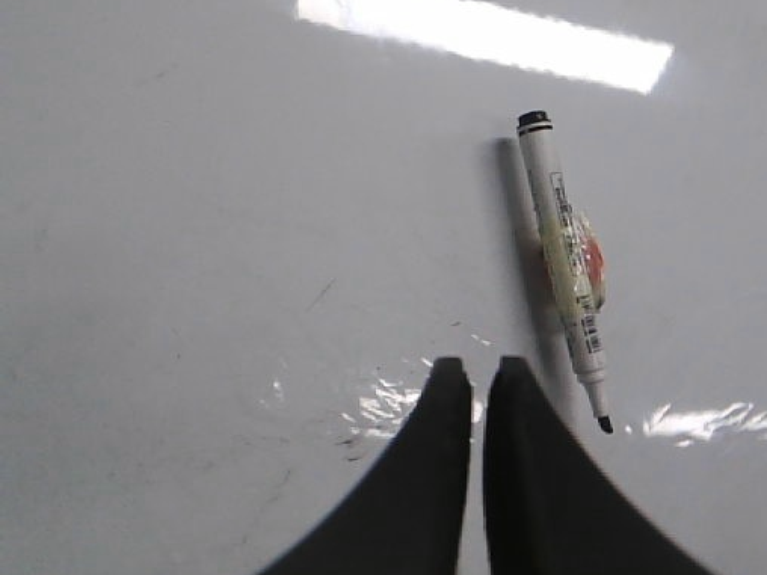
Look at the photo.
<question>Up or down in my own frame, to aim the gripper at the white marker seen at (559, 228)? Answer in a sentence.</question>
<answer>In gripper coordinates, the vertical direction toward the white marker seen at (559, 228) is down.</answer>
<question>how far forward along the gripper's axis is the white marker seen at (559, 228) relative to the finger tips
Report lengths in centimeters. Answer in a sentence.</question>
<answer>Along the gripper's pointing direction, the white marker seen at (559, 228) lies ahead of the fingertips by 18.8 cm.</answer>
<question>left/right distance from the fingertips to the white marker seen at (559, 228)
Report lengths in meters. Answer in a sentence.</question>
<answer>With respect to the gripper tips, the lateral displacement of the white marker seen at (559, 228) is 0.035 m to the right.</answer>
